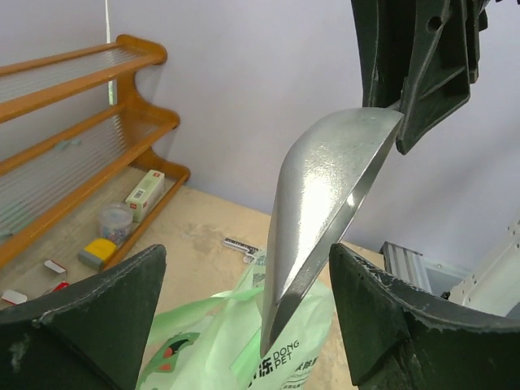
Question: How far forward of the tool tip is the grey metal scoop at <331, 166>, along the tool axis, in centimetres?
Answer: 1 centimetre.

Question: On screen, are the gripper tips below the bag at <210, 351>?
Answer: No.

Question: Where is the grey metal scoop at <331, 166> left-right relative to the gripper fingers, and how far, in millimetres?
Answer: 34 millimetres to the right.

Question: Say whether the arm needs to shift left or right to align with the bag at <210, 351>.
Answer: Left.

